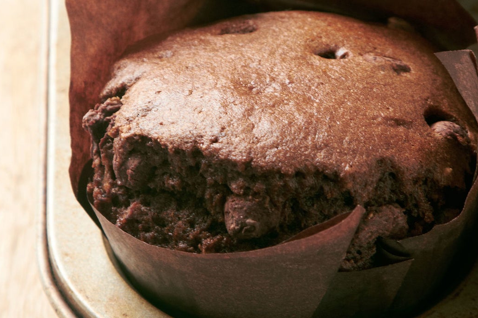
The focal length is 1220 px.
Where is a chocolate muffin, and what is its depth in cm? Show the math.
Pixel: (278, 134)
Opposite edges: (91, 141), (476, 128)
Size in the image = sqrt((476 - 91)**2 + (141 - 128)**2) = 385 px
True size ~ 6.9 cm
Depth = focal length * true size / size in the image = 1220 * 6.9 / 385 = 21.9 cm
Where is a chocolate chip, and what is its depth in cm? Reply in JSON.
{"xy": [248, 218], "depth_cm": 21.1}
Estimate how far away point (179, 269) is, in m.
0.215
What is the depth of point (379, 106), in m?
0.223
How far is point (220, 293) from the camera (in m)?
0.216
